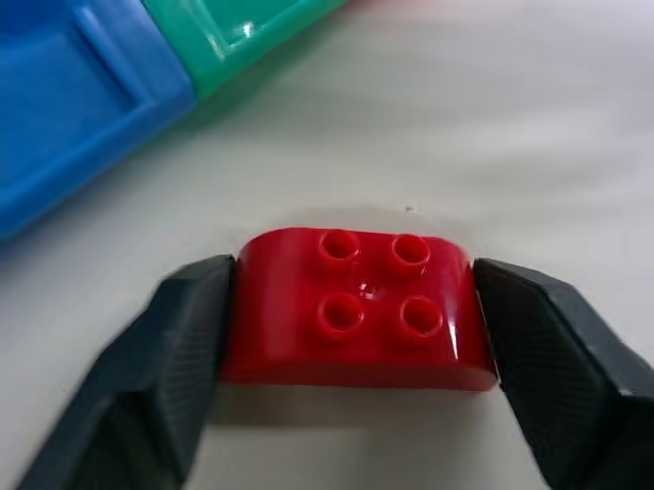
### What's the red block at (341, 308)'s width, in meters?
Approximately 0.035 meters.

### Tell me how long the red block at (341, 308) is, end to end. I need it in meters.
Best guess, 0.055 meters.

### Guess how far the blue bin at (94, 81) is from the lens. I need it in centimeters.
Roughly 8.9 centimeters.

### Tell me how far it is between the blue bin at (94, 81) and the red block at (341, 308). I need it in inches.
That's roughly 2.9 inches.

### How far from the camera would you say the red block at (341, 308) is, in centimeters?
Approximately 8.2 centimeters.

